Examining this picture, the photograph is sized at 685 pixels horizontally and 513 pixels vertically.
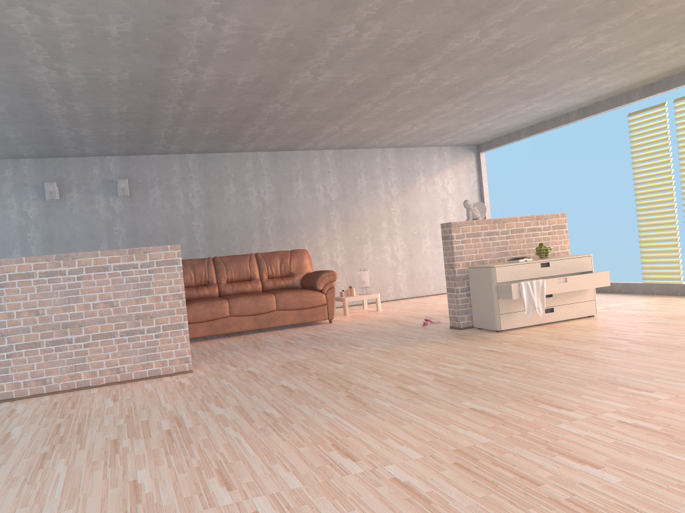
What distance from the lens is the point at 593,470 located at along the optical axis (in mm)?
2131

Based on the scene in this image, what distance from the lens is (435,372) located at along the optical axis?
3997 millimetres

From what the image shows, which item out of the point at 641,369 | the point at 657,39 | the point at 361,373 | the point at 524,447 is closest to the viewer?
the point at 524,447

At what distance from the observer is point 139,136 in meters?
7.08

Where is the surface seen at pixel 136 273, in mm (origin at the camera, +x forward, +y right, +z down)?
(4730, -1640, 136)

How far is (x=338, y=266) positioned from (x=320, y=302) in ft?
6.65

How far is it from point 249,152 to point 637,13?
18.4ft

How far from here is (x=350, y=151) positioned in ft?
30.7

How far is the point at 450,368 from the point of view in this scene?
13.4ft

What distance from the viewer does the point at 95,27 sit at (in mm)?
3846

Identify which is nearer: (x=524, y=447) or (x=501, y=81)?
(x=524, y=447)

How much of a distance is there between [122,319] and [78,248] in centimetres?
376

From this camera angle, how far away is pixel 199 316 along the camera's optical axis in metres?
6.74

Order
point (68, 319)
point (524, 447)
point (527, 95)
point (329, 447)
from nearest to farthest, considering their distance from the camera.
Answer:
point (524, 447)
point (329, 447)
point (68, 319)
point (527, 95)

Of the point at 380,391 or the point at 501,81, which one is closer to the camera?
the point at 380,391

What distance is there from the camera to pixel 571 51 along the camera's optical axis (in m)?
5.34

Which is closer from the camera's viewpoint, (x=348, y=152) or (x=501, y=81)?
(x=501, y=81)

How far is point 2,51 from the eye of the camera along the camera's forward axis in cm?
410

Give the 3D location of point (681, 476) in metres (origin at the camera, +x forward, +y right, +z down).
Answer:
(2.01, 1.15, 0.75)

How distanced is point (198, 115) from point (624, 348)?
4682 mm

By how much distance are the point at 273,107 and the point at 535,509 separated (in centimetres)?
523

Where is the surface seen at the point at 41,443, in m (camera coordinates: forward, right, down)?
(3.17, -1.60, 1.00)

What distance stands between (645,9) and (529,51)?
3.26ft
